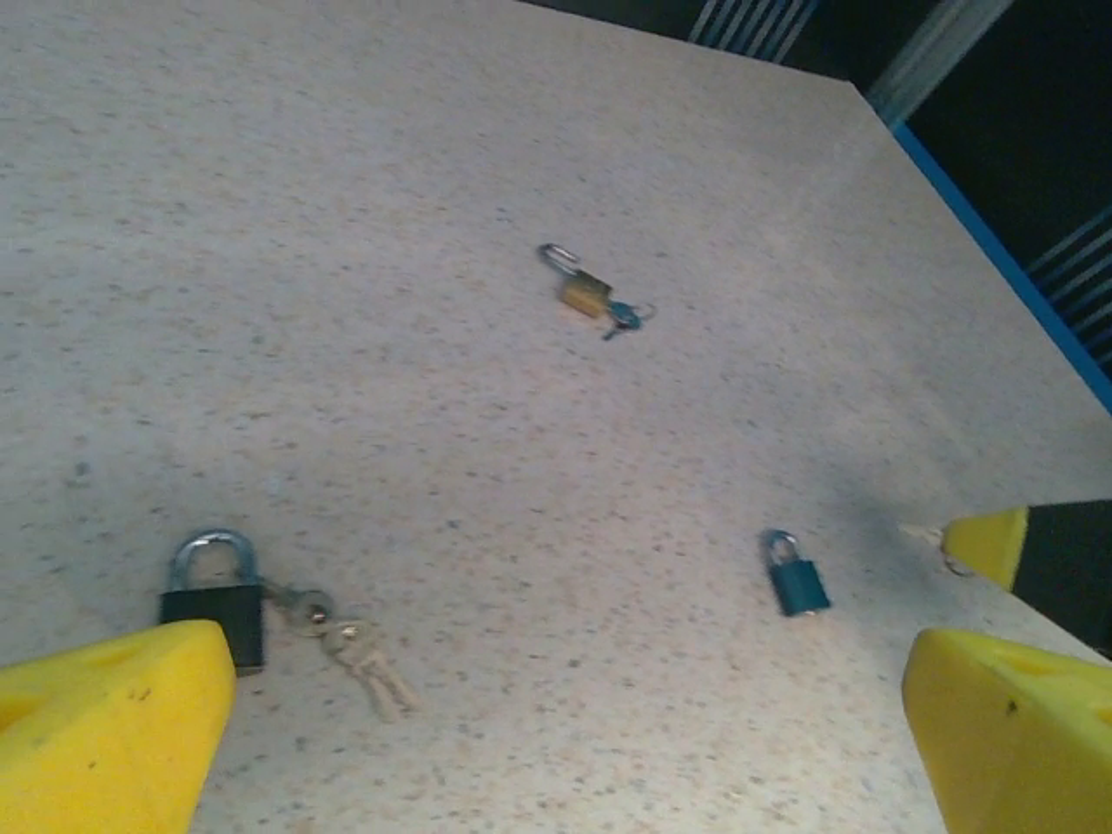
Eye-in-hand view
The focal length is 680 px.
1. How long is the teal padlock at (800, 577) in reality?
43 millimetres.
2. Grasp planning: width of the teal padlock at (800, 577)?
23 millimetres.
3. Tell me the distance between the camera and the teal padlock at (800, 577).
326 millimetres.
4. Measure the teal padlock at (800, 577) to the black padlock at (214, 600), straight line.
253 millimetres.
5. depth of the black padlock at (214, 600)
223 millimetres.
